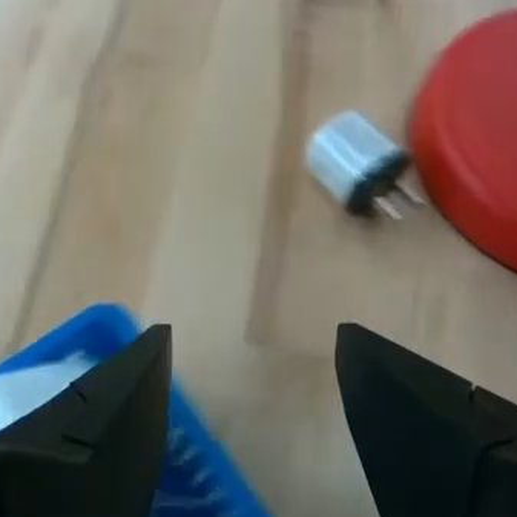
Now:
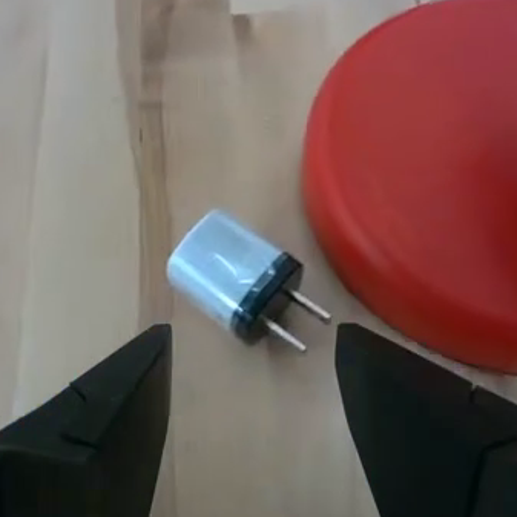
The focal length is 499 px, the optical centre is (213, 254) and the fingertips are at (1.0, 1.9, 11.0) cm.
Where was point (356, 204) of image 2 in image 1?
[456, 131]
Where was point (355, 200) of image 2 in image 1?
[455, 128]
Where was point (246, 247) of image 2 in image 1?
[369, 140]
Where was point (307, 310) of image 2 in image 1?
[404, 196]
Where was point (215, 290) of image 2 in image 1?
[342, 161]
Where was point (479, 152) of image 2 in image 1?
out of view
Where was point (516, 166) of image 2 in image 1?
out of view
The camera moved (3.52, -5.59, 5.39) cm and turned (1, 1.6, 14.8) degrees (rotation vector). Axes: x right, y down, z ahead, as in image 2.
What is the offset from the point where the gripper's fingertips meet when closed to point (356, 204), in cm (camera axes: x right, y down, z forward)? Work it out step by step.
Match in image 1: (456, 131)
Lens distortion: small
Without the rotation = (456, 131) rotated by (-1, -1.6, -14.8) degrees = (400, 86)
Parallax in y = 86 - 204 = -118 px
Pixels from centre = 86 - 254 = -168 px
Depth = (focal length * move down - pixels from centre * move ahead) / parallax = (499 * (-5.59) - (-168) * 5.39) / (-118) = (-2789.41 - (-905.52)) / (-118) = -1883.89 / (-118) = 16.0 cm
Right of the camera = (x - centre x) * depth / focal length = (356 - 213) * 16.0 / 499 = 4.6 cm
Down from the camera = (y - centre y) * depth / focal length = (204 - 254) * 16.0 / 499 = -1.6 cm
Offset = (right, down, depth) - fingertips = (4.6, -1.6, 16.0) - (1.0, 1.9, 11.0) = (3.6, -3.5, 5.0) cm
Between the fingers? no
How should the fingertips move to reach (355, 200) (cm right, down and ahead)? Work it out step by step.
Match in image 1: (455, 128)
Lens distortion: small
Without the rotation = (455, 128) rotated by (-1, -1.6, -14.8) degrees = (399, 84)
Parallax in y = 84 - 200 = -116 px
Pixels from centre = 84 - 254 = -170 px
Depth = (focal length * move down - pixels from centre * move ahead) / parallax = (499 * (-5.59) - (-170) * 5.39) / (-116) = (-2789.41 - (-916.3)) / (-116) = -1873.11 / (-116) = 16.1 cm
Right of the camera = (x - centre x) * depth / focal length = (355 - 213) * 16.1 / 499 = 4.6 cm
Down from the camera = (y - centre y) * depth / focal length = (200 - 254) * 16.1 / 499 = -1.7 cm
Offset = (right, down, depth) - fingertips = (4.6, -1.7, 16.1) - (1.0, 1.9, 11.0) = (3.6, -3.6, 5.1) cm
Between the fingers? no
